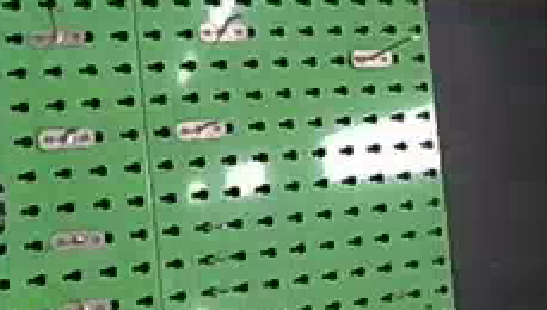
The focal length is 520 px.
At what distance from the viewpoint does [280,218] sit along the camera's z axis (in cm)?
81.4

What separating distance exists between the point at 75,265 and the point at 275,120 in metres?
0.378

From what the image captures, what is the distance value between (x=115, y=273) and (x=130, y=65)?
0.312 meters

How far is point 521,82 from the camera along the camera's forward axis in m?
1.065

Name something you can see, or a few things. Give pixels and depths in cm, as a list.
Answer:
- pegboard (278, 191): 81.7 cm

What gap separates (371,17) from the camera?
35.69 inches

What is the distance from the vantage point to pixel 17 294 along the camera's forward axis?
0.670 metres

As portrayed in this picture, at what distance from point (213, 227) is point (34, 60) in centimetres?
35.9

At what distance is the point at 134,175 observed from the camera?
74.6 cm

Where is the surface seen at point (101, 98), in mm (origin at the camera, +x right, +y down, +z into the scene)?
(-254, -83, 744)

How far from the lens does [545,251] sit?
105.5 centimetres

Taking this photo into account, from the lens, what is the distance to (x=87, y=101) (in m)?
0.753

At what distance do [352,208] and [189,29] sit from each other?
390 mm

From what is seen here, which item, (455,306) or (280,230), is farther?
(455,306)

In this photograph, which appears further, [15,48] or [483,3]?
[483,3]

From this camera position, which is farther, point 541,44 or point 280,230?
point 541,44

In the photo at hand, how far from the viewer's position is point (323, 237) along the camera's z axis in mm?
835

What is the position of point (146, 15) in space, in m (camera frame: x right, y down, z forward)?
(-0.192, -0.210, 0.781)
